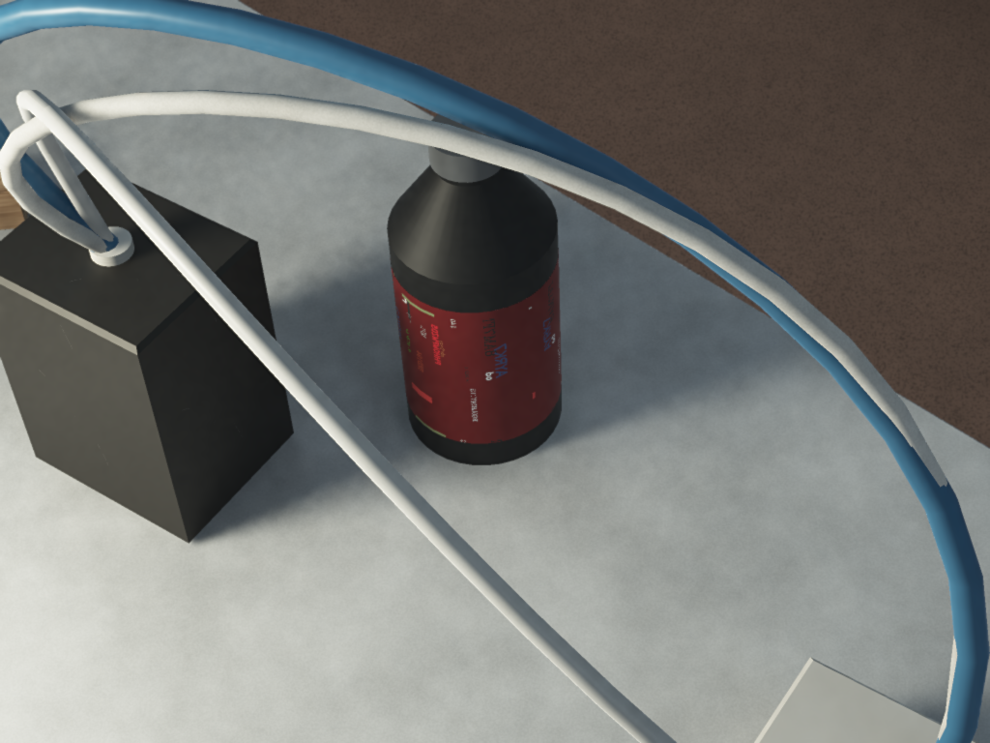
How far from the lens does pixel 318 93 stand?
98.1 cm

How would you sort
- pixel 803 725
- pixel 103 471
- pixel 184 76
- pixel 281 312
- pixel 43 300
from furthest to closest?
pixel 184 76 → pixel 281 312 → pixel 103 471 → pixel 43 300 → pixel 803 725

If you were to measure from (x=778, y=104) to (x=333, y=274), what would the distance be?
1.103 metres

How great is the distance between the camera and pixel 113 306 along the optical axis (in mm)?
710

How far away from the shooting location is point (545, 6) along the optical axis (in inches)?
79.98

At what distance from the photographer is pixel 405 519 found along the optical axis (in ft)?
2.587

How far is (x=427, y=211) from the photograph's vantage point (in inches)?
28.48

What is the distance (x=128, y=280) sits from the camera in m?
0.719

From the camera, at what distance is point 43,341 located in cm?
73.6

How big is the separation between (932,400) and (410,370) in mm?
943

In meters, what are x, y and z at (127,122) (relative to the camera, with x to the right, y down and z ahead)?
(-0.193, -0.131, 0.972)

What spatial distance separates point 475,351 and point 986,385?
99.0 centimetres

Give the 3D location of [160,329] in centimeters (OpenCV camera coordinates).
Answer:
(-12.7, -1.6, 70.2)

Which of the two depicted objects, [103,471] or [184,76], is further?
[184,76]

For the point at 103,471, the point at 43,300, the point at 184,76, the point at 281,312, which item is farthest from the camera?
the point at 184,76

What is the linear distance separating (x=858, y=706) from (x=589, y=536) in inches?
5.96

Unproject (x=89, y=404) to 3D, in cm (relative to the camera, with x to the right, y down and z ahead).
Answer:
(-16.4, 1.3, 74.9)

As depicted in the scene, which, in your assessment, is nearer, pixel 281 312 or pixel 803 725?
pixel 803 725

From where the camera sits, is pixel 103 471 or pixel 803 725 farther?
pixel 103 471

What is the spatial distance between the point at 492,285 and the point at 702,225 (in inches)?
7.72

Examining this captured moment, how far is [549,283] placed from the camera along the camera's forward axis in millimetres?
749

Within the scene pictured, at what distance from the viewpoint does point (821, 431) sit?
81.1 cm

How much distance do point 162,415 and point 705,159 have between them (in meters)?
1.199
